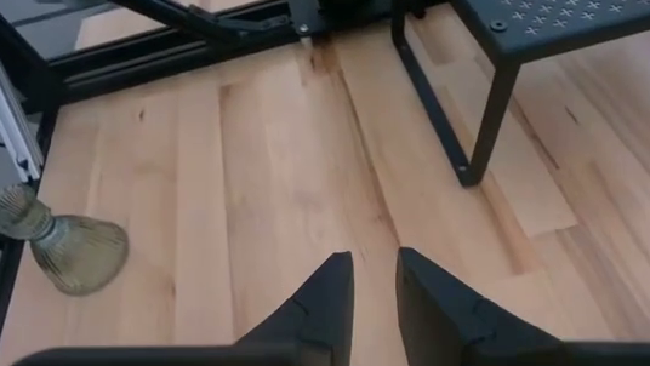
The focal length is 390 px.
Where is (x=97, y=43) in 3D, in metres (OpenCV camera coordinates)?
(-0.296, -0.182, 0.526)

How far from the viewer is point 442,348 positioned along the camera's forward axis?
0.07m

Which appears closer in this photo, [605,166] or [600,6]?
[600,6]

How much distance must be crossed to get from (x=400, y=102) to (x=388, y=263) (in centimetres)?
16.9

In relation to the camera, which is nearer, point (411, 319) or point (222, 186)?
point (411, 319)

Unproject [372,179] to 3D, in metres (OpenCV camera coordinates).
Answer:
(0.042, -0.002, 0.342)

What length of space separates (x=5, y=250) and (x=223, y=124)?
0.23m

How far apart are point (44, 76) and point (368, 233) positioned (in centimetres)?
40.7

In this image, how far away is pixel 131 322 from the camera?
30.7 centimetres

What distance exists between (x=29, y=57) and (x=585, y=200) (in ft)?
1.83

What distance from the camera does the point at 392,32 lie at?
431 mm

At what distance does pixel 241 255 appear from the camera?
0.32 m

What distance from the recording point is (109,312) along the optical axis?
315 millimetres

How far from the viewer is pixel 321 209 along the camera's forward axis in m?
0.34

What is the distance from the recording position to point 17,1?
2.50 m

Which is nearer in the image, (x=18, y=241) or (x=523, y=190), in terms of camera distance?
(x=523, y=190)

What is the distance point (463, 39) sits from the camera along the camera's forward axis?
0.42m
